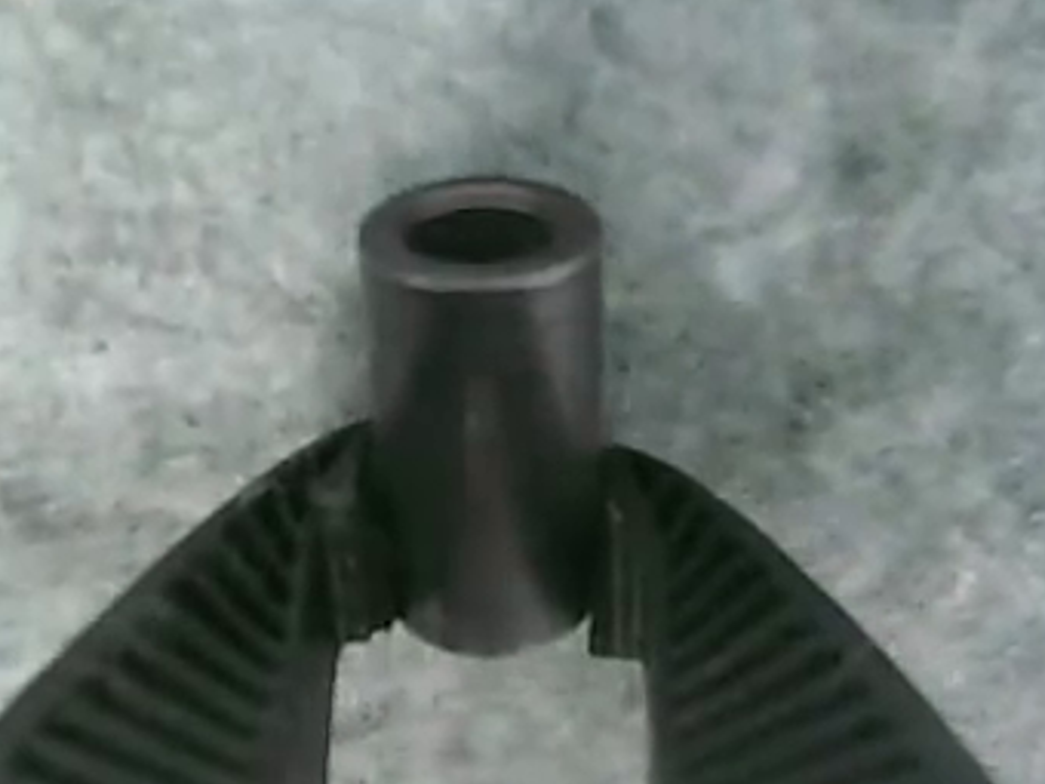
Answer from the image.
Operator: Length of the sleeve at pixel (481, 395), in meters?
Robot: 0.039 m
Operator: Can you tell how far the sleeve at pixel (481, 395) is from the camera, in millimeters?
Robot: 104 mm
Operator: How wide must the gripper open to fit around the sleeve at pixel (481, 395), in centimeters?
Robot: 1.8 cm
